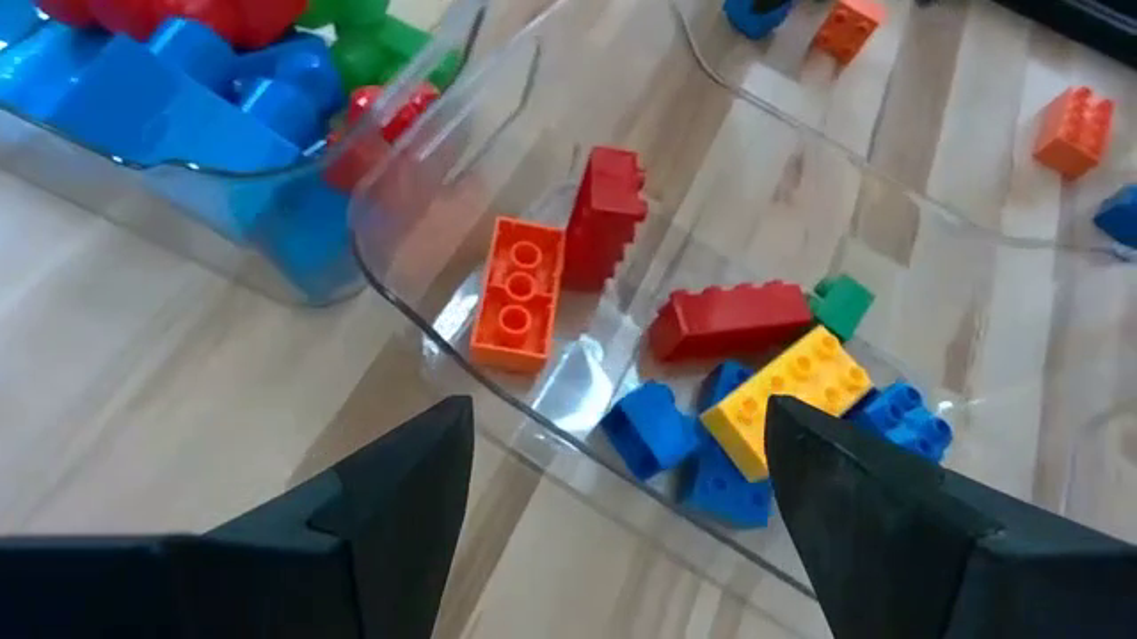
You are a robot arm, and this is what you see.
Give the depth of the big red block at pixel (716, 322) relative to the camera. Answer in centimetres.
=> About 24.5 cm
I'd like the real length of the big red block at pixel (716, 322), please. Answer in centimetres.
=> About 7.1 cm
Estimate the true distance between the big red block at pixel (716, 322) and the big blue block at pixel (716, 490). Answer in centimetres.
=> About 6.9 cm
